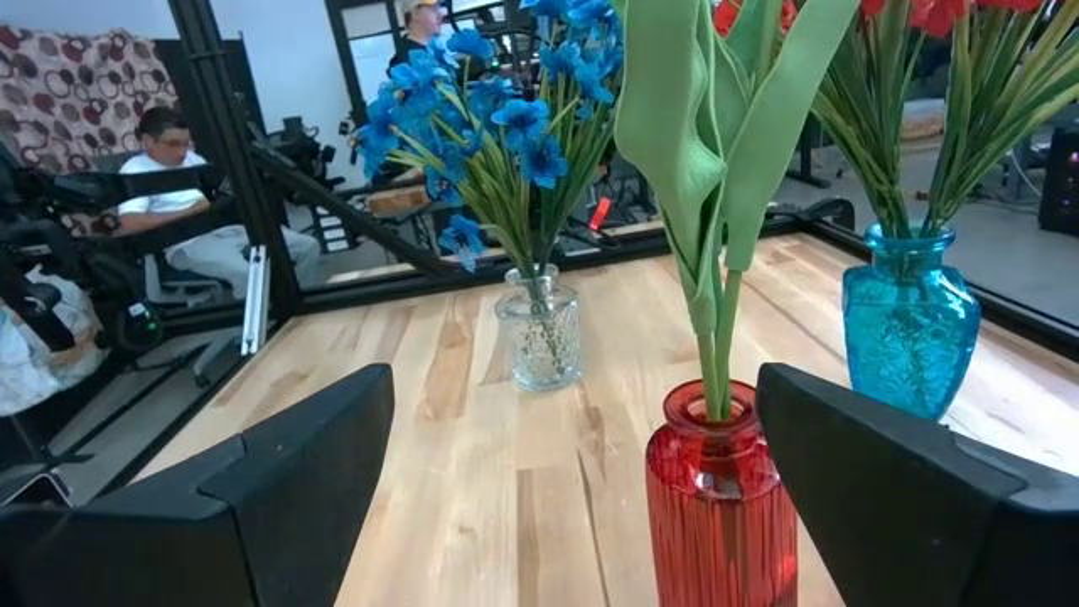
In a mirror-image copy of the picture, is the blue flower at [545, 166] farther right than the blue vase at [912, 312]?
(1) yes
(2) no
-> (1)
If the blue vase at [912, 312] and the blue flower at [545, 166] traded places in a tray, with the blue vase at [912, 312] moving to where the blue flower at [545, 166] is, which way in the image would the blue vase at [912, 312] move, left or right?
(1) right
(2) left
-> (2)
